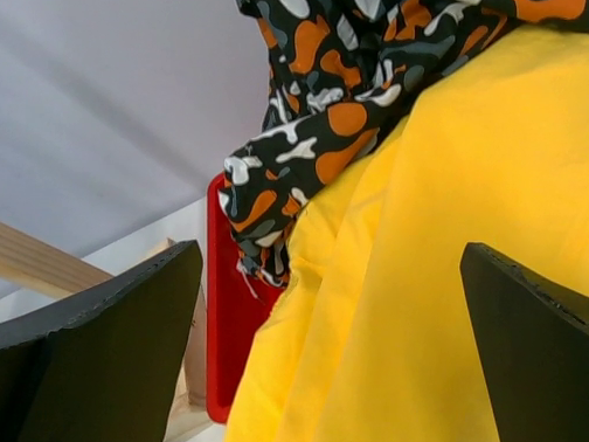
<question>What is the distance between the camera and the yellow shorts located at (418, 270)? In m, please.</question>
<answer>0.231 meters</answer>
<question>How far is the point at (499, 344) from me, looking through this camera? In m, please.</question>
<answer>0.117 meters</answer>
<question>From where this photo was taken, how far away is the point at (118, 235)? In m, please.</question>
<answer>0.772 meters</answer>
